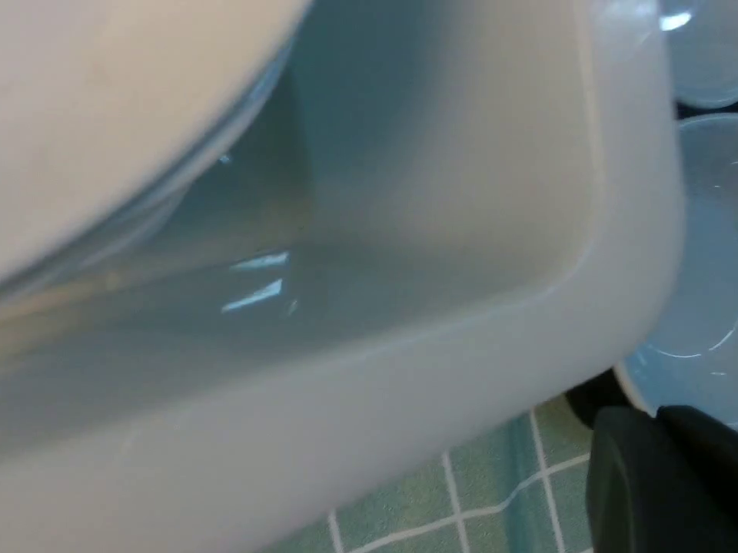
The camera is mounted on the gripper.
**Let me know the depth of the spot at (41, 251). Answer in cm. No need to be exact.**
10

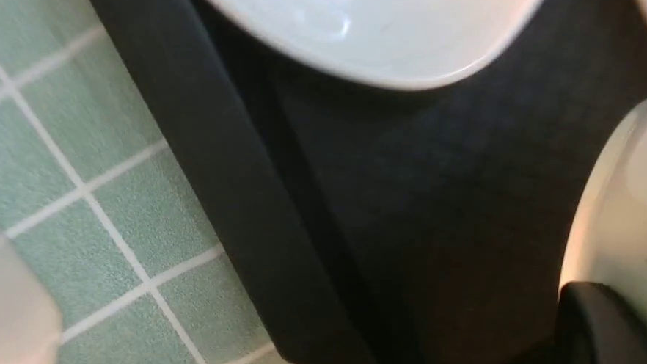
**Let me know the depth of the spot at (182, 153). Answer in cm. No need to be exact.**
20

